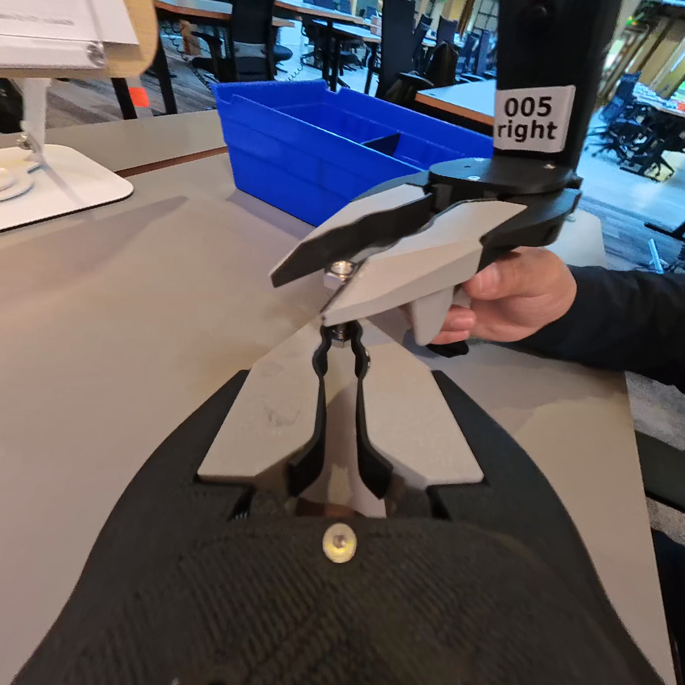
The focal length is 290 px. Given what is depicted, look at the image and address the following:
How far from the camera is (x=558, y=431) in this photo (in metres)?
0.22

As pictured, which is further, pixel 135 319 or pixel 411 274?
pixel 135 319

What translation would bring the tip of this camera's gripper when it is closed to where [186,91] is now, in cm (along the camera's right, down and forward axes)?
(-173.6, -277.1, 303.7)

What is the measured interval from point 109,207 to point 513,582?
1.373 feet

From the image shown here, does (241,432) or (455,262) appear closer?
(241,432)

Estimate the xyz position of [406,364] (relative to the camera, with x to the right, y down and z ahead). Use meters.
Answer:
(0.022, 0.008, 0.097)

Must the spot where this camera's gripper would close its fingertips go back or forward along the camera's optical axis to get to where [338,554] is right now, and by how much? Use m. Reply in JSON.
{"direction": "back", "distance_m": 0.100}

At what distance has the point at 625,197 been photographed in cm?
351.8

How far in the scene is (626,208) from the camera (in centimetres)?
323.9

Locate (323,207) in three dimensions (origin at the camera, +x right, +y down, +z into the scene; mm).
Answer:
(-22, -152, 323)

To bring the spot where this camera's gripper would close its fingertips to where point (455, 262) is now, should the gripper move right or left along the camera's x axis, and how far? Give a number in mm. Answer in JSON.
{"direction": "right", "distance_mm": 42}

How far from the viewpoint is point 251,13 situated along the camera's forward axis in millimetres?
2065

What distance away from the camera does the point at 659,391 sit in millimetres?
1425

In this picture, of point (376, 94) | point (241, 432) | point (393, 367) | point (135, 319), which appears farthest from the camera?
point (376, 94)

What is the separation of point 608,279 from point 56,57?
17.28 inches

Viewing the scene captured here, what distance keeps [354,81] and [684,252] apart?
4.66 meters

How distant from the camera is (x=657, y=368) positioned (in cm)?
23.3

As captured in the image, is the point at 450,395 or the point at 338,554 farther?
the point at 450,395

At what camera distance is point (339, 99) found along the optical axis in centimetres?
42.6

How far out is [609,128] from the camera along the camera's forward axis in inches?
188.42

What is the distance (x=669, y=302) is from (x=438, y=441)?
262mm

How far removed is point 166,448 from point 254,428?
0.81 inches

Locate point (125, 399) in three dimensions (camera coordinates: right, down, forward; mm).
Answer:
(-135, 35, 178)

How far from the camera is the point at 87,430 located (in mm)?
163

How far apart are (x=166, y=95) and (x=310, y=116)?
270.5 cm

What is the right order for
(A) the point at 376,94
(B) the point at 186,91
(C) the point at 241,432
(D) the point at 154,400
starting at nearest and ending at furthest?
(C) the point at 241,432
(D) the point at 154,400
(A) the point at 376,94
(B) the point at 186,91

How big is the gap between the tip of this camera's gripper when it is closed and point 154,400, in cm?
13.2
